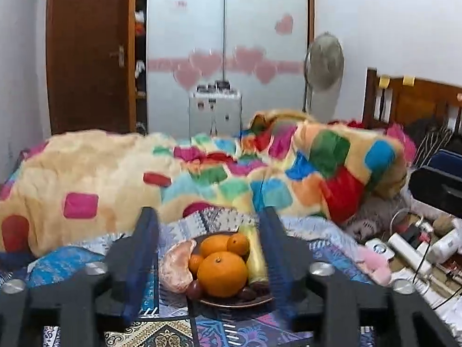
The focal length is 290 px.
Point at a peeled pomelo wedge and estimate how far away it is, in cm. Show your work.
Position in the image: (178, 264)
Edges: (159, 264), (188, 266)
Span in pixels = √((188 − 159)² + (266 − 264)²) = 29 px
Actual span ≈ 4.0 cm
Depth = focal length × actual span ÷ span in pixels = 290 × 4.0 ÷ 29 = 40.0 cm
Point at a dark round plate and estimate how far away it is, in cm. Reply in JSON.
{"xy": [232, 303], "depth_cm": 33.4}
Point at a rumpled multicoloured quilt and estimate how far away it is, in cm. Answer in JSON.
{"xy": [209, 177], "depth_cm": 87.2}
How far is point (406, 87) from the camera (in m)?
1.34
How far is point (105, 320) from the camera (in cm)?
6.5
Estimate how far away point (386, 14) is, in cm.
141.8
